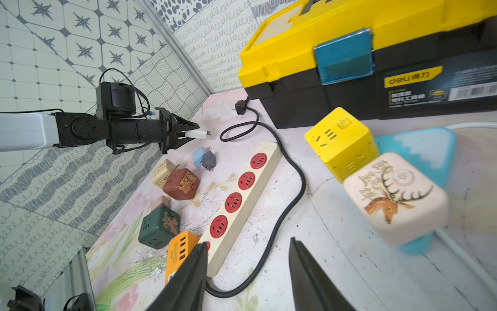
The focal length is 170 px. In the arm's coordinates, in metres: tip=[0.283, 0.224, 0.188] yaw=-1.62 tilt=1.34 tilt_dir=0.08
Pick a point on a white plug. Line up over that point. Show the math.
White plug: at (200, 133)
Spot straight below the gripper: (320, 310)
Error right in the image ≈ -0.216 m
Error up in the image ≈ 0.373 m
Image right, in the arm's axes = (cos(yaw), sin(yaw)) = (cos(-1.62), sin(-1.62)) = (-0.049, -0.999)
Image up, in the arm's axes = (-sin(yaw), cos(yaw)) = (0.999, -0.049)
Move = error right · image right + error up · image up = -0.216 · (-0.049, -0.999) + 0.373 · (0.999, -0.049) = (0.383, 0.198) m
Target = tip + move = (0.283, 0.224) + (0.383, 0.198) = (0.666, 0.422) m
Distance to move = √(0.383² + 0.198²) = 0.431 m
Lined up before moving (within 0.02 m)? 0.431 ≥ 0.02, so no
